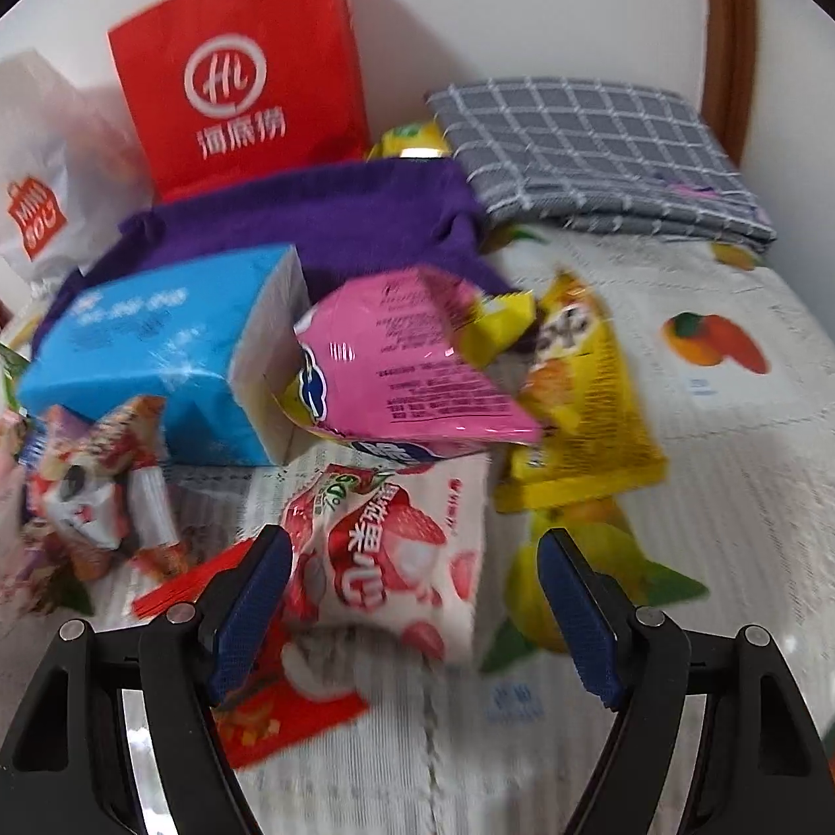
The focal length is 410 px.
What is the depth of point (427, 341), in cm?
11.1
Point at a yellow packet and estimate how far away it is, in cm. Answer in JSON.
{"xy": [597, 449], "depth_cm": 13.1}
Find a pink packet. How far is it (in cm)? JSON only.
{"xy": [385, 380], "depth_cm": 11.7}
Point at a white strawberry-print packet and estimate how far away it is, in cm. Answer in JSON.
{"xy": [389, 547], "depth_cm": 11.9}
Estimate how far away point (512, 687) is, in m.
0.10
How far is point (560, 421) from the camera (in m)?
0.13
